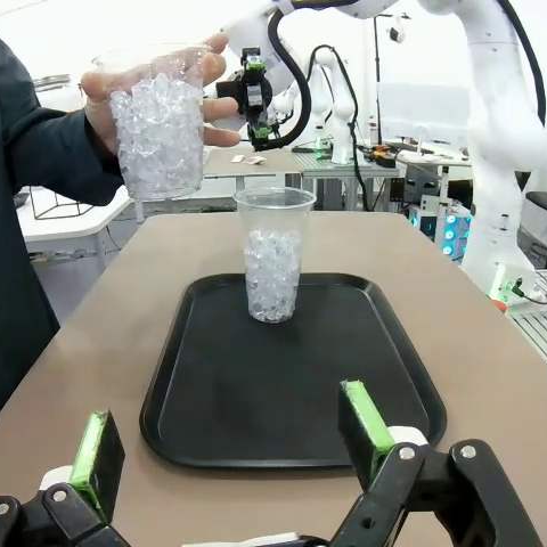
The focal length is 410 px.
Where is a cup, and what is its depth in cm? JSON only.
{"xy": [274, 213], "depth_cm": 41.8}
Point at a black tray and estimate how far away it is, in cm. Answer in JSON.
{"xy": [241, 398], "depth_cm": 37.3}
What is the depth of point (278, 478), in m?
0.287
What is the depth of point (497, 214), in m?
0.674
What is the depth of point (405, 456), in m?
0.091
